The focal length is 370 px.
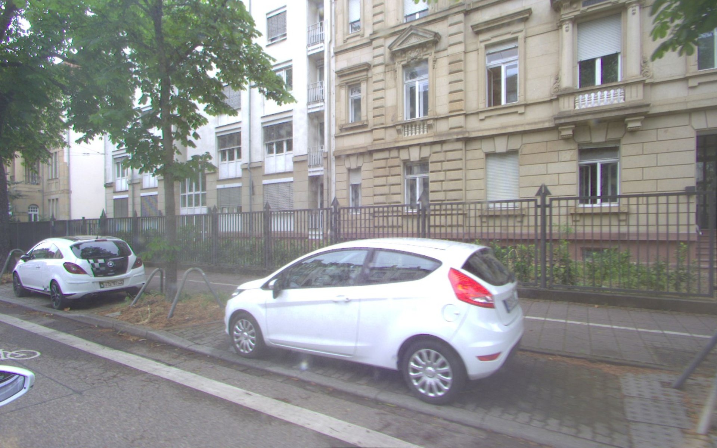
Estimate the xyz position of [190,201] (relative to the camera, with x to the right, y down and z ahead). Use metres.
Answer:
(-11.82, -1.95, 25.69)

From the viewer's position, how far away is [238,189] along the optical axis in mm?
20698

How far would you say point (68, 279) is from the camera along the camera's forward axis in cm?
756

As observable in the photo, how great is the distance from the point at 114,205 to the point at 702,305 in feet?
107

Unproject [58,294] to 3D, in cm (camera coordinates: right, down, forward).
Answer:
(-631, 127, 770)

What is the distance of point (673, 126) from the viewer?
424 inches

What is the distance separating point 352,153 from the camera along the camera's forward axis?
1648cm

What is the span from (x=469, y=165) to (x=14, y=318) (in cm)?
1331

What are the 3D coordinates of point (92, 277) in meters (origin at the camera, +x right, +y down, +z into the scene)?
(-5.65, 0.96, 7.78)

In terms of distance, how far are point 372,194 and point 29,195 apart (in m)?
35.6

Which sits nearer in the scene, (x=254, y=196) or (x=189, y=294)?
(x=189, y=294)

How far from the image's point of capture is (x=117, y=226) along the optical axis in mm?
16178

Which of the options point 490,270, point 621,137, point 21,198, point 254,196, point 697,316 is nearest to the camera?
point 490,270

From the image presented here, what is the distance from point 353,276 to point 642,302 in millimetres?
5122

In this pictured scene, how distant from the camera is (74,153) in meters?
32.9

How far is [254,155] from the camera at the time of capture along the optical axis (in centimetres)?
1978

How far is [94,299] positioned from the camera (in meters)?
8.68

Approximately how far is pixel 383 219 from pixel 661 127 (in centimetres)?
955

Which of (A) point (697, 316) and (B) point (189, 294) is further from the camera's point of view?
(B) point (189, 294)

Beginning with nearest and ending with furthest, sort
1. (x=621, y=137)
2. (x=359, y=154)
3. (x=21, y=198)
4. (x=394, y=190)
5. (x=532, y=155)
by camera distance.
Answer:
(x=621, y=137) < (x=532, y=155) < (x=394, y=190) < (x=359, y=154) < (x=21, y=198)

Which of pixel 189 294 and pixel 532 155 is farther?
pixel 532 155

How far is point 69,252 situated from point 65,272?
0.48 m

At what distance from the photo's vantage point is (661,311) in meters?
6.22
